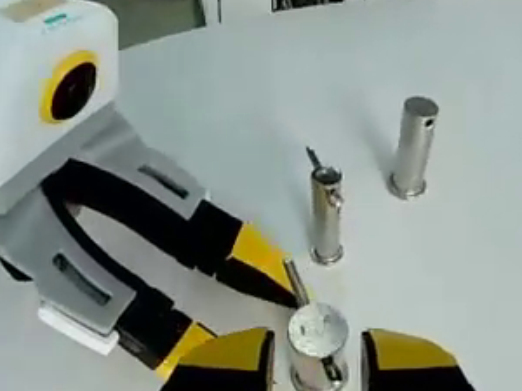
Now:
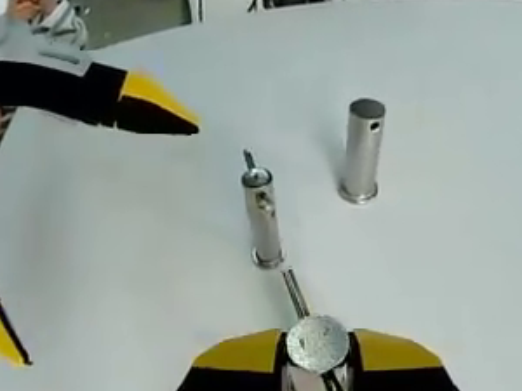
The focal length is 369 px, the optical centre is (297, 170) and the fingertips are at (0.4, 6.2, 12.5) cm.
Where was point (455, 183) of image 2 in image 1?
[496, 178]
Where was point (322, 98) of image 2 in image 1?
[359, 94]
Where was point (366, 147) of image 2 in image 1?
[419, 144]
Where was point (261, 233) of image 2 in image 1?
[322, 230]
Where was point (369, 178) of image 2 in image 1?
[419, 174]
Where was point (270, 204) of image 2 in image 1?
[339, 200]
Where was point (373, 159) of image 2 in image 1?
[424, 155]
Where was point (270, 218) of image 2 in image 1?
[336, 214]
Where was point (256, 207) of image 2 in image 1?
[325, 204]
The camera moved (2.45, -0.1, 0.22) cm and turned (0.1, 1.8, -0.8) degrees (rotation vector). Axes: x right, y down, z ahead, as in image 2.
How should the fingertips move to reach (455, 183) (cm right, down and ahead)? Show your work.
Match in image 1: (496, 178)
Lens distortion: too large to triangulate
Depth by eye ≈ 23.7 cm
Right of the camera ≈ 10.8 cm
Down from the camera ≈ 0.9 cm
From the fingertips = (right, down, depth) - fingertips = (10.8, 0.9, 23.7) - (0.4, 6.2, 12.5) = (10.4, -5.3, 11.2) cm
Between the fingers? no
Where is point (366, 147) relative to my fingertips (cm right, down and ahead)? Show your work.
Match in image 1: (419, 144)
Lens distortion: too large to triangulate
Depth by eye ≈ 19.8 cm
Right of the camera = (x - centre x) × depth / focal length = (366 - 297) × 19.8 / 369 = 3.7 cm
Down from the camera = (y - centre y) × depth / focal length = (147 - 170) × 19.8 / 369 = -1.2 cm
From the fingertips = (right, down, depth) - fingertips = (3.7, -1.2, 19.8) - (0.4, 6.2, 12.5) = (3.3, -7.4, 7.3) cm
Between the fingers? no
